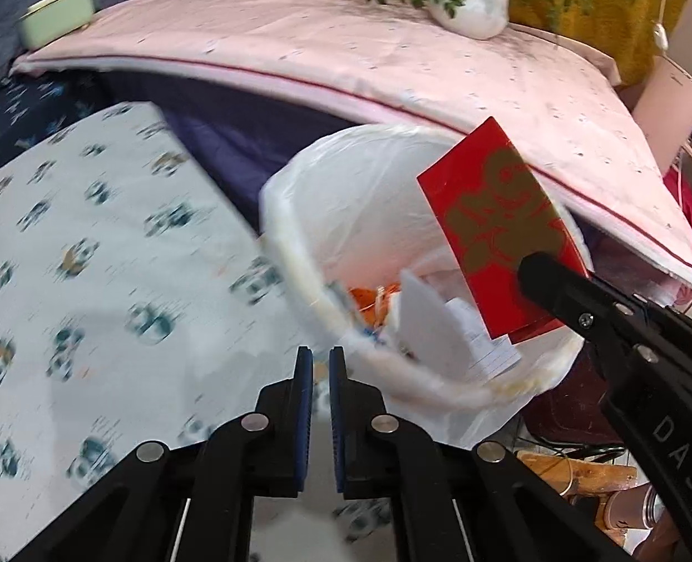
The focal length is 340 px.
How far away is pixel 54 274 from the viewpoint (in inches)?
7.16

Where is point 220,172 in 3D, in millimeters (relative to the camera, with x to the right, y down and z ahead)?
(-265, -230, 667)

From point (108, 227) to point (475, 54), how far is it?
552 millimetres

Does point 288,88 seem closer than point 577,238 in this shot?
No

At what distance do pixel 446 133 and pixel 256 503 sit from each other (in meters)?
0.320

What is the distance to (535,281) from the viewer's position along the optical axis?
4.52 inches

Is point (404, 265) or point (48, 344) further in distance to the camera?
point (404, 265)

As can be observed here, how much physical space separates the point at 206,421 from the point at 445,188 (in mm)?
164

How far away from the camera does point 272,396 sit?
0.095 m

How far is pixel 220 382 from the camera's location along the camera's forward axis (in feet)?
0.543

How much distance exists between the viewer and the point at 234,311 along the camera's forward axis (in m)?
0.188

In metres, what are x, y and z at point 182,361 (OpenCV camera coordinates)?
(-0.089, 0.045, 0.169)

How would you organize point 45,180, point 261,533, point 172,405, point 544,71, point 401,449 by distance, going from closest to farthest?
point 401,449 < point 261,533 < point 172,405 < point 45,180 < point 544,71

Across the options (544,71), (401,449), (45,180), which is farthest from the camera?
(544,71)

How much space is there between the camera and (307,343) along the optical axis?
183mm

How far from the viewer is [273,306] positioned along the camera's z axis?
193 mm

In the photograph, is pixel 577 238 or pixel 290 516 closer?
pixel 290 516

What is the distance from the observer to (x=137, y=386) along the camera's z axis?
156 mm

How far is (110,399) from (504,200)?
0.221 metres

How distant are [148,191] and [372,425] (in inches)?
9.84

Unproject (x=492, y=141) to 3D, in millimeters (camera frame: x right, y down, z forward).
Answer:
(64, -59, 130)

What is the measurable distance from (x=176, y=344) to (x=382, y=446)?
14.3 cm

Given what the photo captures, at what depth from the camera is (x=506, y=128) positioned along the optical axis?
0.927 ft
